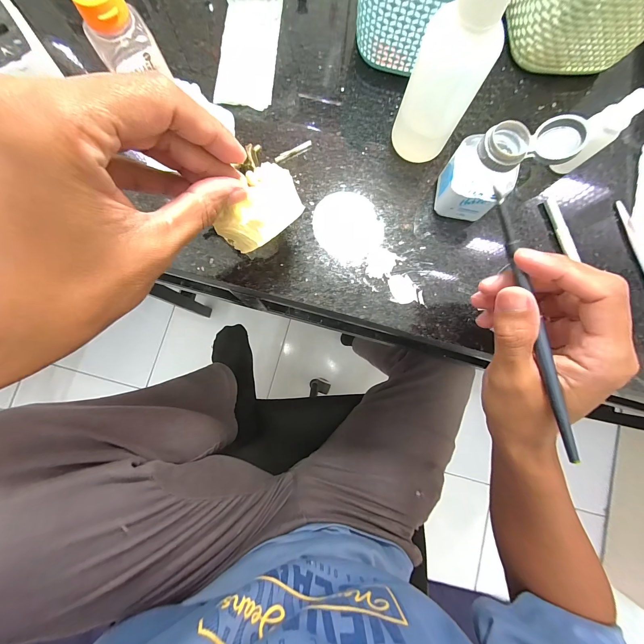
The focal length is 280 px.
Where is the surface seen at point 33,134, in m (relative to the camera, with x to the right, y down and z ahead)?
(-0.084, -0.054, 0.082)

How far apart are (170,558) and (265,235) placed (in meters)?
0.30

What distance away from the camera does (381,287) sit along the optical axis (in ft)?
0.78

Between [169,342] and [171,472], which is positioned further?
[169,342]

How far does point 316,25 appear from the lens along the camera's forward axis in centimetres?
26.7

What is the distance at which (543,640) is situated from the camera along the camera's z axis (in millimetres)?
221

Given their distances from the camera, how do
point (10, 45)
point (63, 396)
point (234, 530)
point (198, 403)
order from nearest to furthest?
point (10, 45)
point (234, 530)
point (198, 403)
point (63, 396)

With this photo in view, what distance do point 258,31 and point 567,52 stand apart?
0.27 metres

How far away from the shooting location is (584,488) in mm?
966

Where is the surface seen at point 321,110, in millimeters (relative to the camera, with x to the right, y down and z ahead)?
(-1, -191, 256)

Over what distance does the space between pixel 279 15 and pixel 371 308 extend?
290 mm

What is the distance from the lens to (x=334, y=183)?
9.77 inches

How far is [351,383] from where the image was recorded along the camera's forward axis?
3.252 feet

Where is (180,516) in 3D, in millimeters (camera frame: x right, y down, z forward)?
(-129, 179, 260)

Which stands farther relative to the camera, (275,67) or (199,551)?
(199,551)

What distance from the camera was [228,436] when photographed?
0.44m

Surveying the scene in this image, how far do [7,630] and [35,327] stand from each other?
0.636 feet

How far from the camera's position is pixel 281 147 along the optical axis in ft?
0.82

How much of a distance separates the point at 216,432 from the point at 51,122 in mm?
374

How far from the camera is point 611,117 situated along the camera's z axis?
206 mm

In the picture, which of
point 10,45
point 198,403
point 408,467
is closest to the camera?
point 10,45

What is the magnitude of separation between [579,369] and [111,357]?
3.932 ft

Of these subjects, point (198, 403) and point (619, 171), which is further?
point (198, 403)
